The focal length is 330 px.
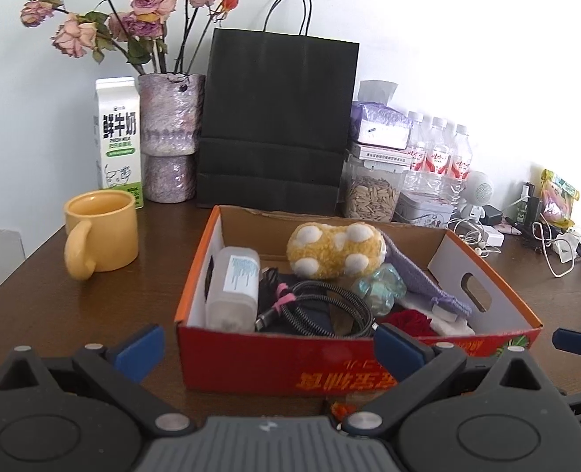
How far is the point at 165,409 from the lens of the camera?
0.060m

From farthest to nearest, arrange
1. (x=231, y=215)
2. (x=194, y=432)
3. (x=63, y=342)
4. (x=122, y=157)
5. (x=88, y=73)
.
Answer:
(x=88, y=73) > (x=122, y=157) > (x=231, y=215) > (x=63, y=342) > (x=194, y=432)

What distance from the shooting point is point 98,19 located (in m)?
0.401

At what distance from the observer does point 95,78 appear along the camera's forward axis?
0.559 metres

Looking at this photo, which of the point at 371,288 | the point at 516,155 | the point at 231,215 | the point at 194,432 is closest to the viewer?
the point at 194,432

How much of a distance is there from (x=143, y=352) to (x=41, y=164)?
0.786 metres

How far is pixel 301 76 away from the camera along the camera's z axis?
51.0 centimetres

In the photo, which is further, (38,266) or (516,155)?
(516,155)

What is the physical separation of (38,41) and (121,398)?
853 mm

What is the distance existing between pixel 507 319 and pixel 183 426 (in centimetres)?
35.1

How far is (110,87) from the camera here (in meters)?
0.440

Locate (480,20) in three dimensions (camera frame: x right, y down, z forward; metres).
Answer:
(0.455, -0.507, 0.551)

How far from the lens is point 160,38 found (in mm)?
422

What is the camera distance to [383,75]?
0.610 m

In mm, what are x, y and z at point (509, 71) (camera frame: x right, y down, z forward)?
(549, -407, 604)

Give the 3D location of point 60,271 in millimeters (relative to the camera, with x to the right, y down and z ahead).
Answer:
(-288, 43, 338)

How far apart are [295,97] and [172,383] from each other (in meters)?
0.468

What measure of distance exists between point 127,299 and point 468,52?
2.662ft

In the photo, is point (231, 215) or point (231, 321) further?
point (231, 215)

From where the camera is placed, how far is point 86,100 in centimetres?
57.7

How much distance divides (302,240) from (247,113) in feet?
1.001

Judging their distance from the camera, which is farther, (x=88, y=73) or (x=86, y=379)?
(x=88, y=73)

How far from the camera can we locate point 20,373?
6.4 cm
